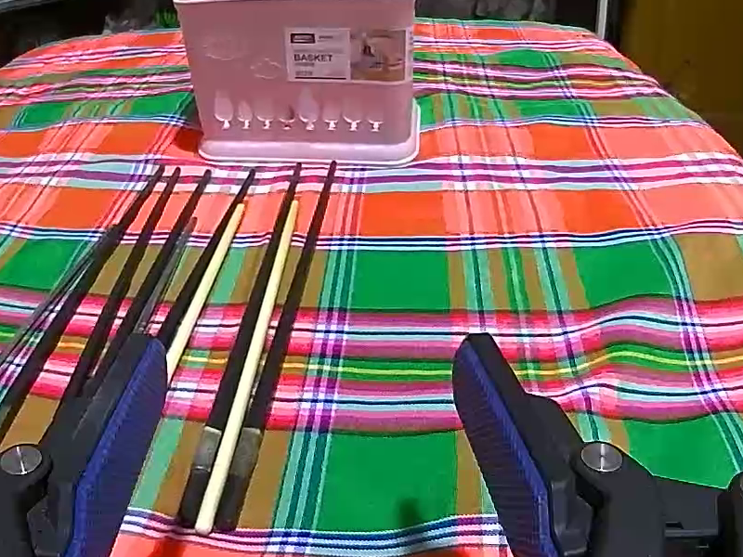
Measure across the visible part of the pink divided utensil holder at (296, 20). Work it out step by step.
Actual span ~ 13.7 cm
Edges: (186, 45), (413, 43)
Span in pixels = sqrt((413 - 186)**2 + (45 - 43)**2) = 227 px
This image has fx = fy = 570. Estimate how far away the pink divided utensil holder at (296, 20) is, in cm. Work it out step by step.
Distance = focal length * actual span / span in pixels = 570 * 13.7 / 227 = 34.4 cm
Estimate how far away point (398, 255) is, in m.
0.275
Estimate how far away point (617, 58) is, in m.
0.481
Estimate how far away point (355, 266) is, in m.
0.272
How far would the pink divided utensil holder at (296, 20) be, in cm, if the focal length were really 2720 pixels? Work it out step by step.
Distance = focal length * actual span / span in pixels = 2720 * 13.7 / 227 = 164.2 cm
